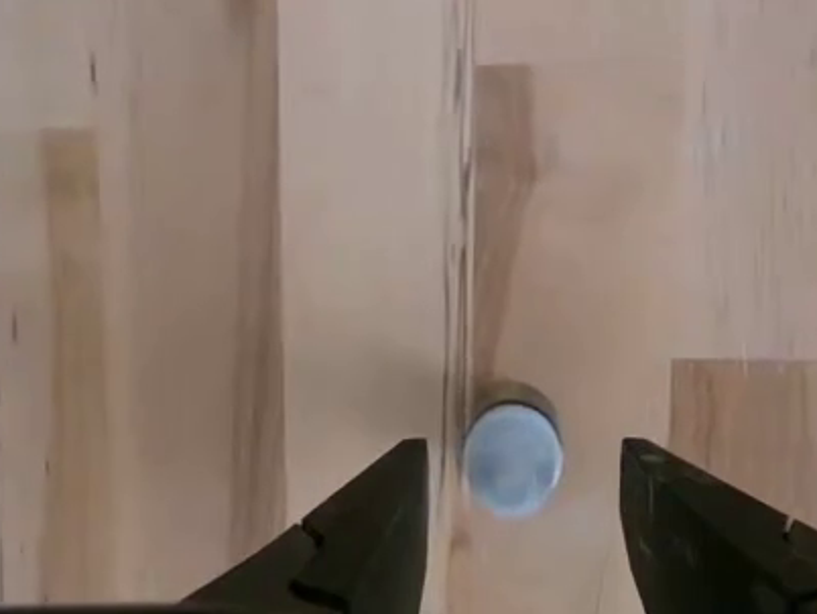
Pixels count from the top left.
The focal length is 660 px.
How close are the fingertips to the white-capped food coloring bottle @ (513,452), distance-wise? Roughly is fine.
4 mm.
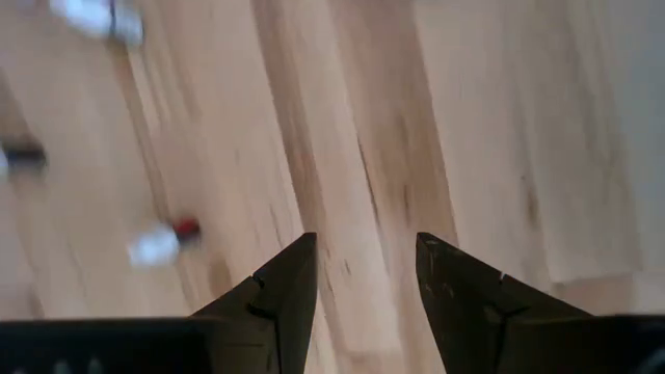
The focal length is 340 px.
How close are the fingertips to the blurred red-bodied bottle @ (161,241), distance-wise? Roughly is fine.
137 mm.
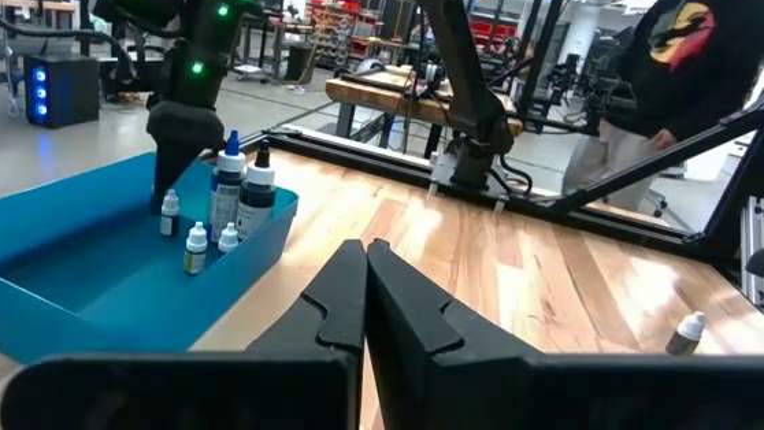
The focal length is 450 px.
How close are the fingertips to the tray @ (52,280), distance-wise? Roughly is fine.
353 mm.
